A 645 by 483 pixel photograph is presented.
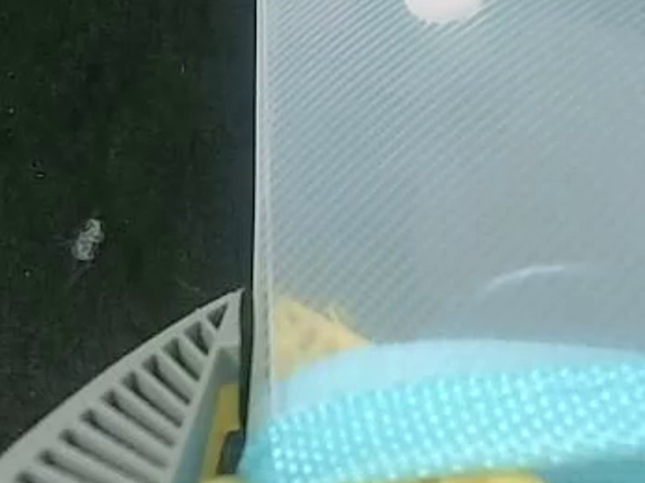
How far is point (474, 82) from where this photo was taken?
211 millimetres

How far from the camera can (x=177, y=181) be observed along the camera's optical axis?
9.85 inches

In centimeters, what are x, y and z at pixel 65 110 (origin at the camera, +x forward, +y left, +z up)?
(24.9, 7.6, 3.9)

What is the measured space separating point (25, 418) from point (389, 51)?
0.149 m

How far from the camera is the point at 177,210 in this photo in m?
0.250

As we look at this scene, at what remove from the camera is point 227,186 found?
0.820 feet

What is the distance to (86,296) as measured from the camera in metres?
0.251

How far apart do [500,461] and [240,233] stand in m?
0.162

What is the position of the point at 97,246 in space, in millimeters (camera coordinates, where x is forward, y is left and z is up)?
(250, 66, -1)

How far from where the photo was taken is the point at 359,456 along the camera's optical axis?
0.100 metres

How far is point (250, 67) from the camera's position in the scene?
248 millimetres

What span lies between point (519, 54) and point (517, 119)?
21mm

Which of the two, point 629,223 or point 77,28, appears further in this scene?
point 77,28

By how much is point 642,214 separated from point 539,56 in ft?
0.164

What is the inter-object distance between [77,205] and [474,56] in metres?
0.123

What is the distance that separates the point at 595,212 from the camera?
0.192 m

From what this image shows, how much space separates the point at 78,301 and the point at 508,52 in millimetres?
141

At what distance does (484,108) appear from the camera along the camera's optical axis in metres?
0.206

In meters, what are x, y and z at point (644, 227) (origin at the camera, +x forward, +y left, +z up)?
(0.190, -0.072, 0.003)
